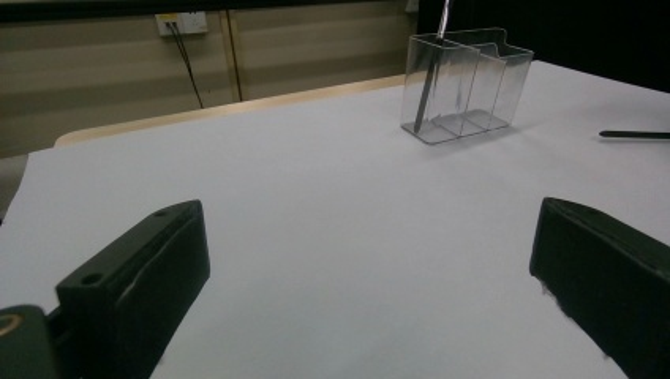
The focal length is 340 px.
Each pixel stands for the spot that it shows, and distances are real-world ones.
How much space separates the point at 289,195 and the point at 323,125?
143 mm

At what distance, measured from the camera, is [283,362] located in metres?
0.173

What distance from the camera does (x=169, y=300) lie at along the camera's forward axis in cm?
7.1

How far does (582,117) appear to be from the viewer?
432mm

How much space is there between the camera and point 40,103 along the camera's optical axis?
45.75 inches

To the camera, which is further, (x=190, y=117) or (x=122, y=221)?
(x=190, y=117)

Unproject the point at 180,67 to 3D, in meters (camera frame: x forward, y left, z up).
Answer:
(1.339, 0.608, 0.482)

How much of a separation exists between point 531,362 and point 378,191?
0.540 ft

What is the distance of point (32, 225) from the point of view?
0.861 feet

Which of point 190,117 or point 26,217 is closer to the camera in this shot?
point 26,217

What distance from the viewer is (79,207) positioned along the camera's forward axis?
0.280 meters

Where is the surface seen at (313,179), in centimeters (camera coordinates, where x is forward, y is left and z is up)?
(31.4, 2.0, 1.0)

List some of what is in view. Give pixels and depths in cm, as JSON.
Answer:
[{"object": "organizer", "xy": [465, 84], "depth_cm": 34.0}]

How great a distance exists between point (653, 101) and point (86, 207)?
0.691m

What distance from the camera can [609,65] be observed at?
961mm

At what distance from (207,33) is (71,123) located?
59.8cm

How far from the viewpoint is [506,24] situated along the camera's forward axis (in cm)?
125.5

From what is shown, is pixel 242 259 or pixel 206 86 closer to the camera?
pixel 242 259
